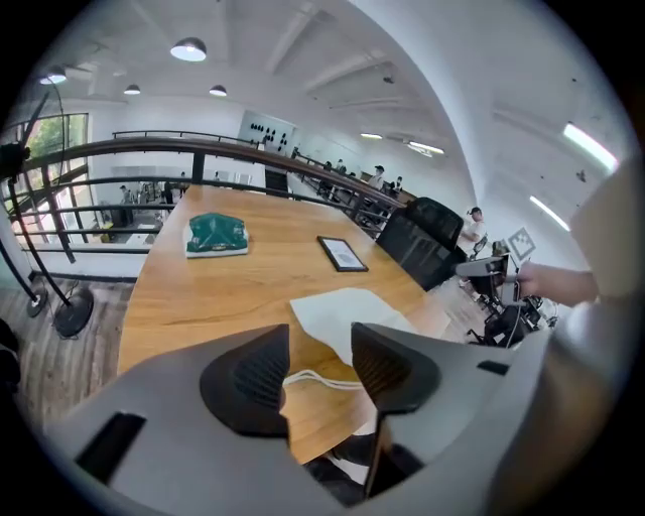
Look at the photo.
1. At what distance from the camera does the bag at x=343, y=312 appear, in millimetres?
about 354 mm
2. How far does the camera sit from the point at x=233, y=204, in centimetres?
about 61.2 cm
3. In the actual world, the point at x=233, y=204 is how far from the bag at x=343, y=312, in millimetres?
about 631 mm
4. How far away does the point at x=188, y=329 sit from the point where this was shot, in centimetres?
about 20.2 cm
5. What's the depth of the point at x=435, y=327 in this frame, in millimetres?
about 459 mm
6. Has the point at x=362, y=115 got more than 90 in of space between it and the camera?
yes
